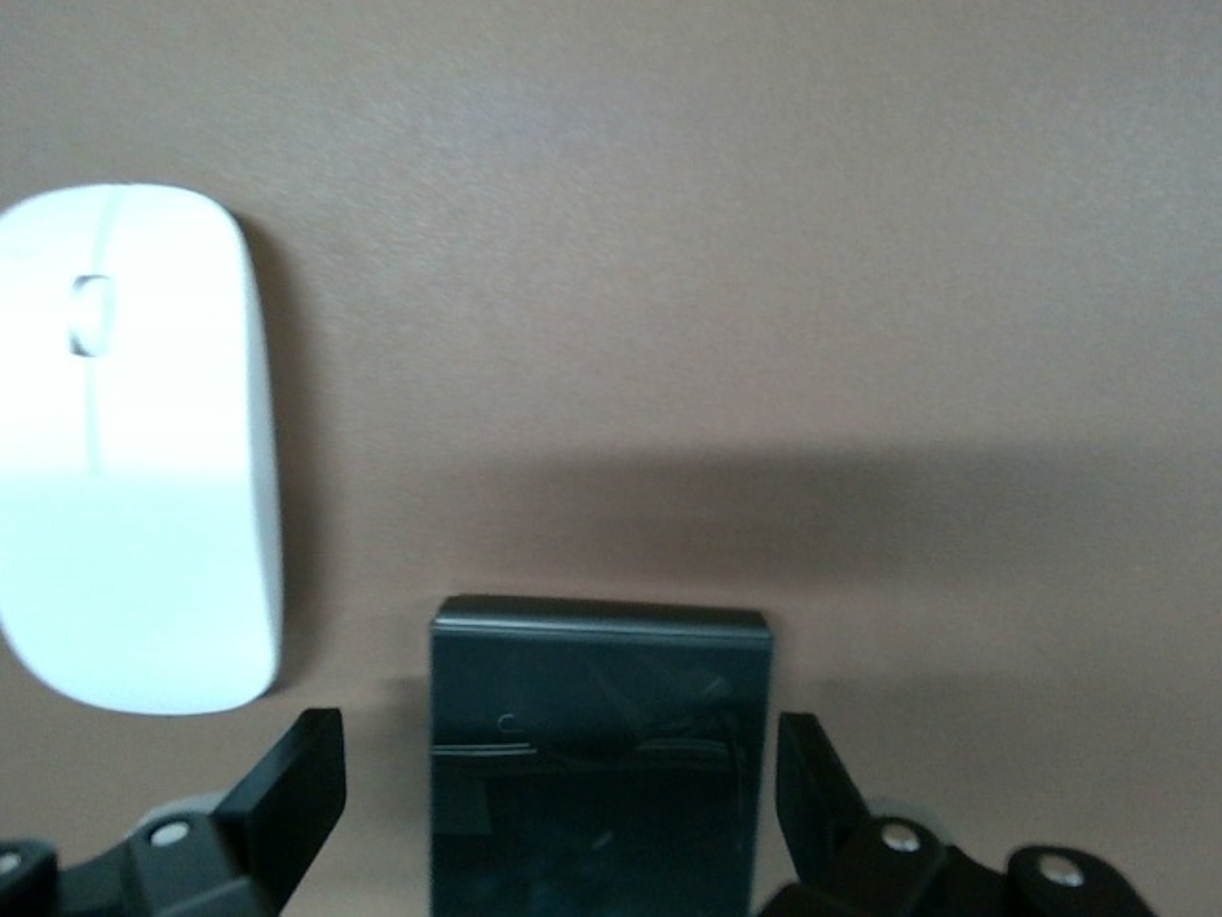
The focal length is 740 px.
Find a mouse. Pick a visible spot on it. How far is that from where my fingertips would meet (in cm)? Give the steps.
Where the fingertips would meet: pixel (567, 730), depth ≈ 16.4 cm
Mouse: pixel (142, 581), depth ≈ 15.1 cm
Forward = object depth - fingertip depth = 15.1 - 16.4 = -1.3 cm
Right of the fingertips ≈ -8.7 cm
Down from the fingertips ≈ -3.5 cm
Straight-line distance = sqrt(forward^2 + right^2 + down^2) = sqrt((-1.3)^2 + (-8.7)^2 + (-3.5)^2) = 9.5 cm
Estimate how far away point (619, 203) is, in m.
0.158
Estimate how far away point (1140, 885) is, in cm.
17.5
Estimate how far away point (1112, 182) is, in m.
0.155
